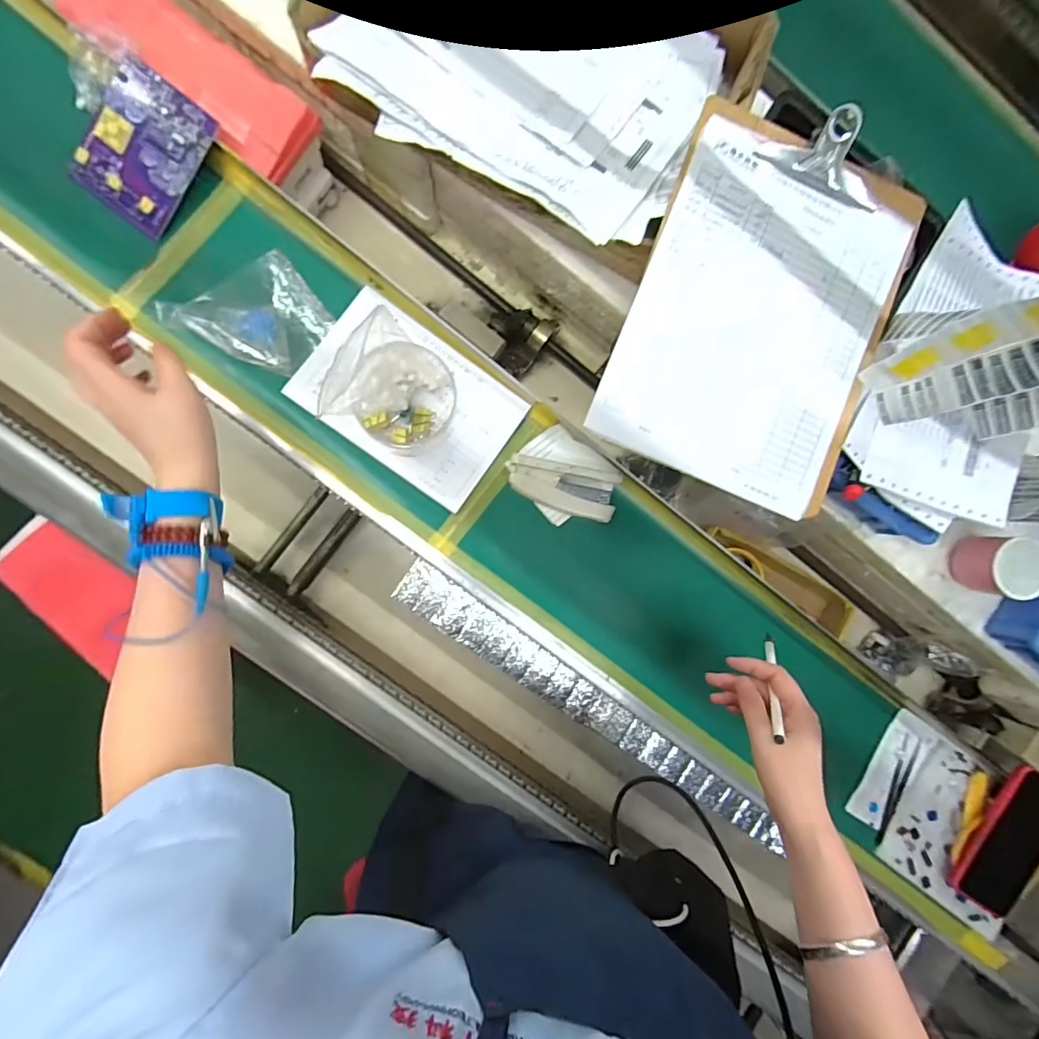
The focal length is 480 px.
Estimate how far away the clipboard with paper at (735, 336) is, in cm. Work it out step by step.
Endpoints: (804, 142), (676, 471)
Real span ~ 30.2 cm
Apparent span = sqrt((804 - 676)**2 + (471 - 142)**2) = 353 px
Distance from the camera = focal length * real span / apparent span = 480 * 30.2 / 353 = 41.1 cm
